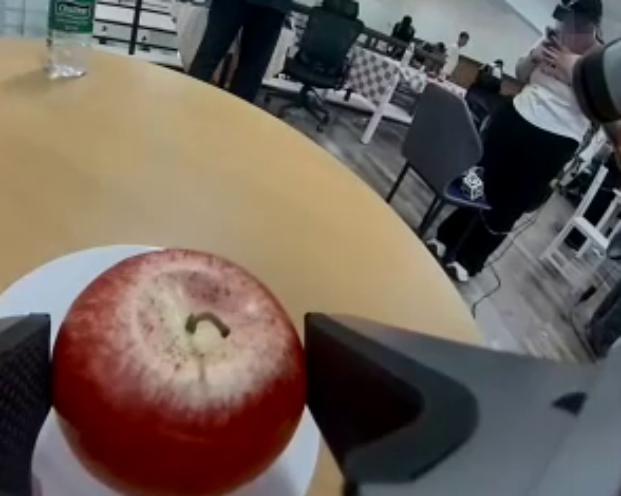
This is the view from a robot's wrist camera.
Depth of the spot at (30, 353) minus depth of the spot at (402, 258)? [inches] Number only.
-9.0
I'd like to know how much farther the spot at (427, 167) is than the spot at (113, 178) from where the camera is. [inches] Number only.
53.8
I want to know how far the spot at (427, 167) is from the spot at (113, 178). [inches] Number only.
62.0
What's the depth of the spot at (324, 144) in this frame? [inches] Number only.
102.0
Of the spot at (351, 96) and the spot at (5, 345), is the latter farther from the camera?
no
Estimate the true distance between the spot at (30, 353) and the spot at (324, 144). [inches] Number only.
105.3
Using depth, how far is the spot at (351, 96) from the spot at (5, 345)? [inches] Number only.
168.5
